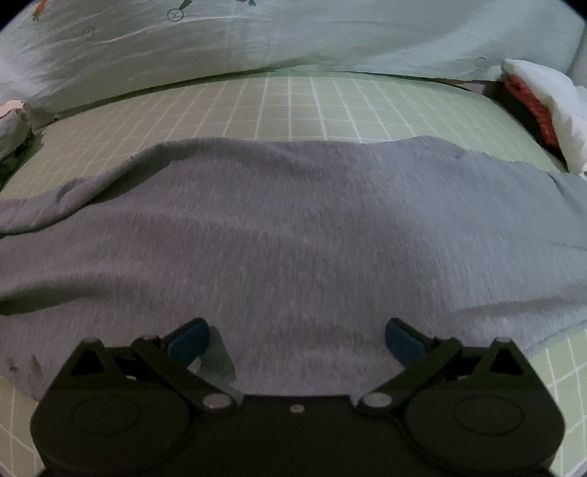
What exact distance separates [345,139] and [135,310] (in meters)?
0.26

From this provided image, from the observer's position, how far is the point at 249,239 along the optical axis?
170 mm

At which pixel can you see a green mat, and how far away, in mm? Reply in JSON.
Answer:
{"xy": [315, 98], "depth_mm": 341}

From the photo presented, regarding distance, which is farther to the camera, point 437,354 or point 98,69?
point 98,69

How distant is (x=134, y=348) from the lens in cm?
7.3

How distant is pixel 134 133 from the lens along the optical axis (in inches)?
11.74

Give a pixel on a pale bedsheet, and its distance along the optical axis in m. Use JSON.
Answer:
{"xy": [256, 33], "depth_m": 0.314}

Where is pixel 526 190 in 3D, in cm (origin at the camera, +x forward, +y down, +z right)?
(24.3, -7.7, 27.8)

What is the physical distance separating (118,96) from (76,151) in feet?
0.64

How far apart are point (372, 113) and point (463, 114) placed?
0.637 feet

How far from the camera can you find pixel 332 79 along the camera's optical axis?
0.40m

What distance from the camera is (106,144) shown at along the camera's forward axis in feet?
0.95

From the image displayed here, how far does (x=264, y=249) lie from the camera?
6.57 inches

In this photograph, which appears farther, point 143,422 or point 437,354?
point 437,354

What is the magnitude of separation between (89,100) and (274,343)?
61.5 centimetres

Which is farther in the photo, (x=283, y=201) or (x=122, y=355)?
(x=283, y=201)

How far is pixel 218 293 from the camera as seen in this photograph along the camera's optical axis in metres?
0.15

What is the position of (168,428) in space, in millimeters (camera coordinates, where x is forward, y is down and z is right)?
(42, 35, -26)

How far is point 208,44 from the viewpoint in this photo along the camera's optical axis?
0.32 m
